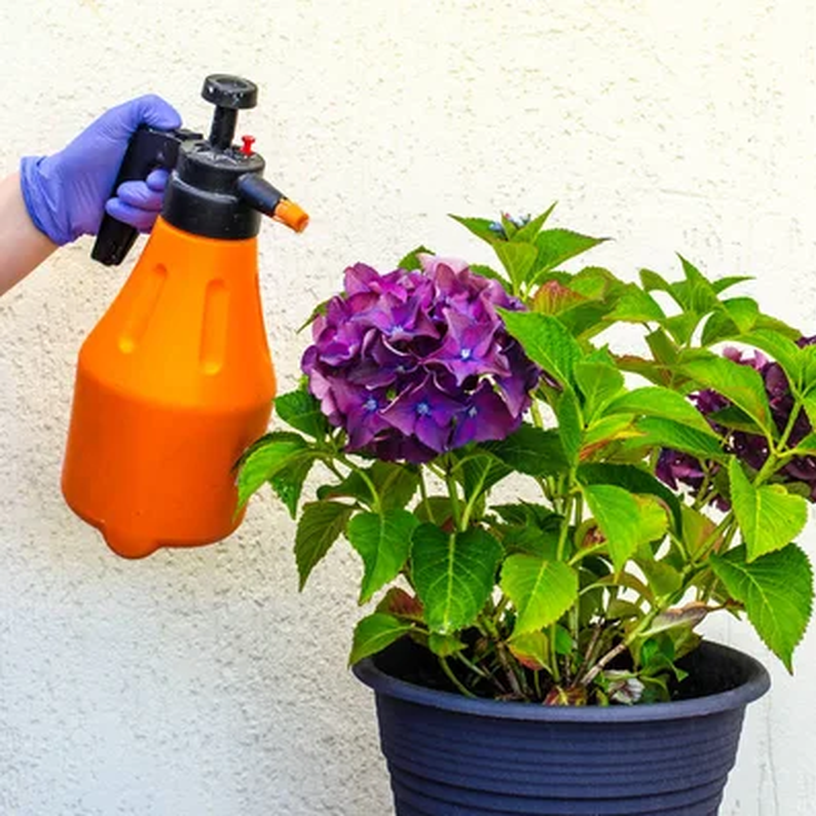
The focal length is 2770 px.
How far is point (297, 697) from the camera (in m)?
1.985
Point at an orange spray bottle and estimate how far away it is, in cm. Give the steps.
Pixel: (177, 346)
Edges: (140, 555), (227, 79)
Span in the image = √((227 − 140)² + (555 − 79)²) = 484 px
True span ≈ 29.9 cm
Depth = focal length × true span / span in the image = 2770 × 29.9 / 484 = 171.1 cm
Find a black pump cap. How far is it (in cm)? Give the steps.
Pixel: (218, 171)
Edges: (208, 237), (231, 77)
Span in the image = √((231 − 208)² + (237 − 77)²) = 162 px
True span ≈ 9.9 cm
Depth = focal length × true span / span in the image = 2770 × 9.9 / 162 = 169.3 cm
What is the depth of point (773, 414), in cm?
166.8
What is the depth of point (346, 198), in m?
1.968
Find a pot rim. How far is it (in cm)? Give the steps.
Pixel: (578, 712)
Edges: (364, 683), (767, 687)
Span in the image = √((767 − 364)² + (687 − 683)²) = 403 px
True span ≈ 23.8 cm
Depth = focal length × true span / span in the image = 2770 × 23.8 / 403 = 163.6 cm
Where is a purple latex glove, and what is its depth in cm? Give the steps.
Pixel: (93, 175)
Edges: (35, 225), (175, 112)
Span in the image = √((175 − 35)² + (225 − 112)²) = 180 px
True span ≈ 11.8 cm
Depth = focal length × true span / span in the image = 2770 × 11.8 / 180 = 181.6 cm
